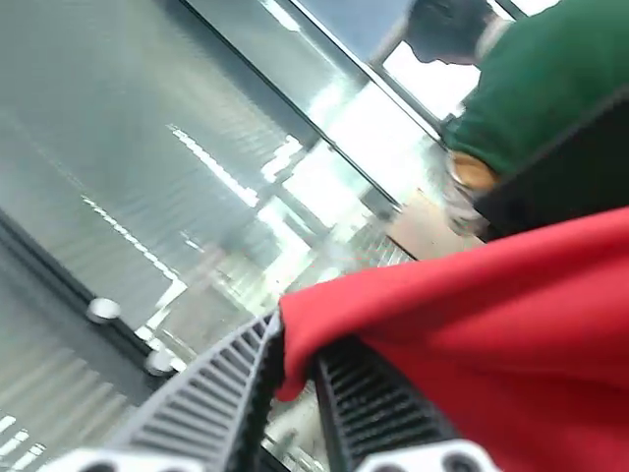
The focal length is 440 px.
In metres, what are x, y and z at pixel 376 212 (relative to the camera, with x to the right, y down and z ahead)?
(0.194, -0.073, 1.395)

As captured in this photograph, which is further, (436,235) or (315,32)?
(315,32)

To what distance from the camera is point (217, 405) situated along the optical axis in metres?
0.090

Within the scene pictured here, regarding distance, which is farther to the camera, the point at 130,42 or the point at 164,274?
the point at 130,42

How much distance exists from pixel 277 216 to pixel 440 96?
1244mm

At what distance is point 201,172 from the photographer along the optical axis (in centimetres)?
97.5

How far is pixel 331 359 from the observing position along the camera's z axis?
0.107 meters

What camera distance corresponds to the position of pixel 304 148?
4.474 feet

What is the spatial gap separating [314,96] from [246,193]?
0.678 m

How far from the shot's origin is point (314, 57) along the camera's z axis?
5.791 feet

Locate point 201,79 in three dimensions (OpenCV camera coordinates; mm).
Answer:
(-309, -428, 1213)

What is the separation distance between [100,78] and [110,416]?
2.312 feet

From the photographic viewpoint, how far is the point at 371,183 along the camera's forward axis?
1.462 m

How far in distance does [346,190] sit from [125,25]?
0.734 m

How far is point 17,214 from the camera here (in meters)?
0.621

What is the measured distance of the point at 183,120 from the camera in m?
1.043

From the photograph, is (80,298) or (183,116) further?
(183,116)
